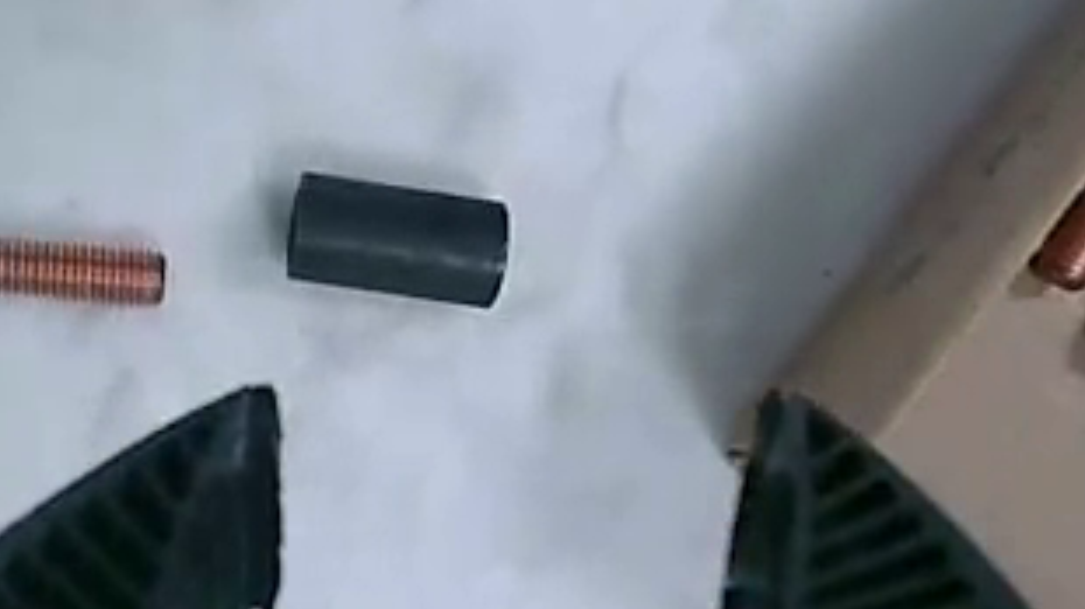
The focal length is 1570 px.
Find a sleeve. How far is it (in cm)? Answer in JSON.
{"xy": [400, 236], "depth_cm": 24.9}
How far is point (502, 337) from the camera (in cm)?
26.3
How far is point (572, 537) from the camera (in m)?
0.259
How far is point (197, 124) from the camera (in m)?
0.264
